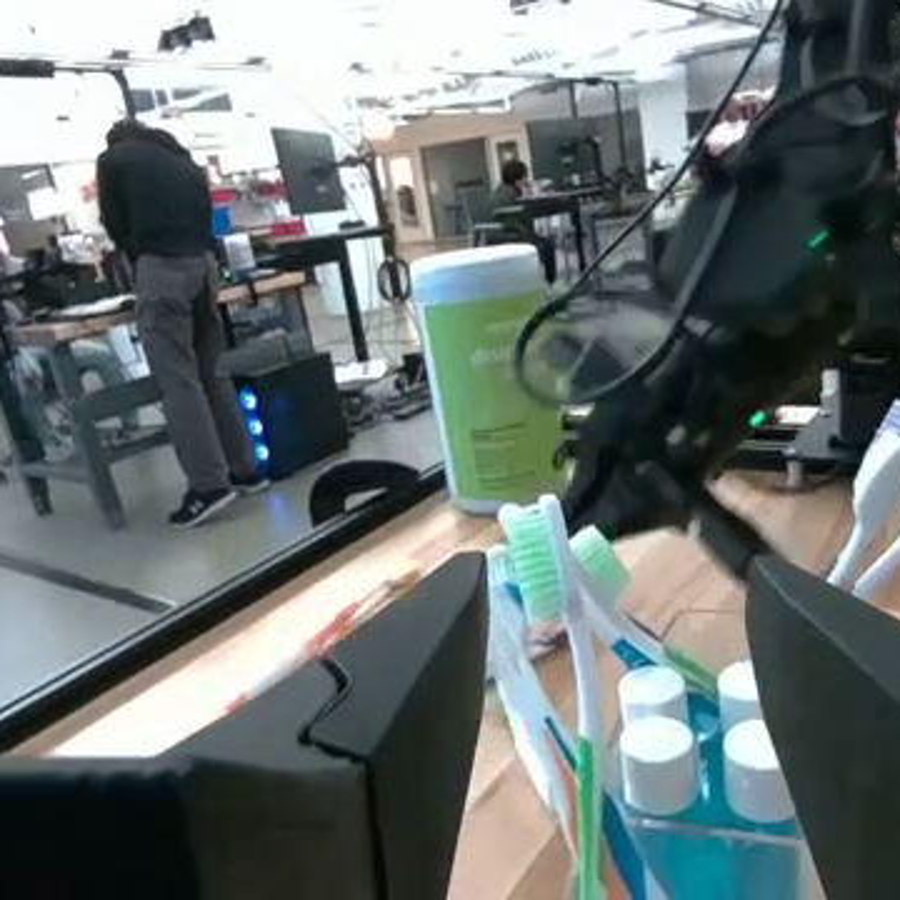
How far is the cup near (x=658, y=748) displaced vertically from the end effector's aim, in the end effector frame? Give it in mm. No need to be exact. Number only. Use signs: + is down. -> 114
Left or right: which way must the jaws travel to line up with the cup near (x=658, y=748)? -> right
How much does the wrist need to advance for the fingertips to be even with the cup near (x=658, y=748)? Give it in mm. No need to be exact. Number only. -> 106
